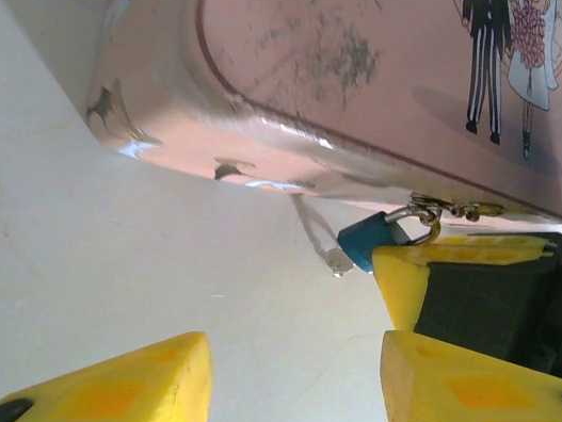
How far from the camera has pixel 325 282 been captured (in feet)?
0.695

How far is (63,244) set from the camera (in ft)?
0.462

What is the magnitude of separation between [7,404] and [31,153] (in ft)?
0.306

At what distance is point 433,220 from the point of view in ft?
0.519

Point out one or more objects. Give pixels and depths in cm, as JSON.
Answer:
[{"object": "padlock", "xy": [363, 238], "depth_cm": 18.5}, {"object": "small hasp", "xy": [432, 210], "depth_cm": 15.5}]

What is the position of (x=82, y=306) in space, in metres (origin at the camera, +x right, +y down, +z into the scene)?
(-0.068, 0.032, 0.144)

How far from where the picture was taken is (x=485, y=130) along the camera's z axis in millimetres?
138

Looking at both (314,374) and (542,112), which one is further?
(314,374)

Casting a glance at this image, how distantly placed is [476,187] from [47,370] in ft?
0.496

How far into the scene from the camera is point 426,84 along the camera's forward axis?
119 mm

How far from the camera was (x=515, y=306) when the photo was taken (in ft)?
0.422

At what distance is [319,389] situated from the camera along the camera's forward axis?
209 mm

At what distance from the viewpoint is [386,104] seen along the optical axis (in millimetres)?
107

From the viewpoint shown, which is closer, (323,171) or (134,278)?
(323,171)

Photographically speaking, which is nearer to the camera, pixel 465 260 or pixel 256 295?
pixel 465 260

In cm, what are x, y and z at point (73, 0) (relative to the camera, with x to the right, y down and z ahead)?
(-7.1, -7.2, 14.1)

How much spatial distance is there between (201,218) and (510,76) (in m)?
0.131

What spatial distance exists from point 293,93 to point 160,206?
0.090 metres
